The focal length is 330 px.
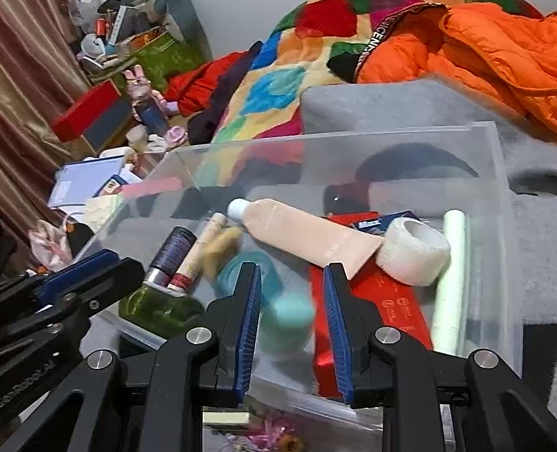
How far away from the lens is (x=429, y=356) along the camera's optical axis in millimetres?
69

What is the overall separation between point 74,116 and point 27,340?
46.22 inches

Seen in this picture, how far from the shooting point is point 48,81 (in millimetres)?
1389

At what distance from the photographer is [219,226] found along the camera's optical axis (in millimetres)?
275

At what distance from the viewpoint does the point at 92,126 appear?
104.3cm

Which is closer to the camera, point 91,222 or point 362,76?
point 362,76

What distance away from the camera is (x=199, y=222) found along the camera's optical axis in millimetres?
309

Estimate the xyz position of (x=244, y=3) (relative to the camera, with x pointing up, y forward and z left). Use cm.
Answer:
(119.8, 146.4, 19.7)

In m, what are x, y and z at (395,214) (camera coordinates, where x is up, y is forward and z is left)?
(0.007, 0.207, -0.077)

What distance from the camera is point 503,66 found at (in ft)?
0.90

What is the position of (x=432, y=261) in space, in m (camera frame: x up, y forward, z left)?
(-0.021, 0.163, -0.083)

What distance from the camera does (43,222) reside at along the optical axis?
0.76 metres

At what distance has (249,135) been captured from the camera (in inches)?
21.85

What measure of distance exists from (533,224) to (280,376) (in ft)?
0.62

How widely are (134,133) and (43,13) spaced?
1.30 m

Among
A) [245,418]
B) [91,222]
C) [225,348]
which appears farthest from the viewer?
[91,222]

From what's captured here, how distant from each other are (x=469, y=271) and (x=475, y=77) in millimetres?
278

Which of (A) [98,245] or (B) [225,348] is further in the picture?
(A) [98,245]

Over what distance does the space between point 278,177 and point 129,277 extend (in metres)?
0.13

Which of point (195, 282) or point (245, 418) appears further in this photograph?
point (195, 282)

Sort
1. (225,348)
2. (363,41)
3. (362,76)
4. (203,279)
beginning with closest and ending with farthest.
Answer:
(225,348)
(203,279)
(362,76)
(363,41)

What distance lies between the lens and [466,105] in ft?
1.02

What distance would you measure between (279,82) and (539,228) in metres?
0.58
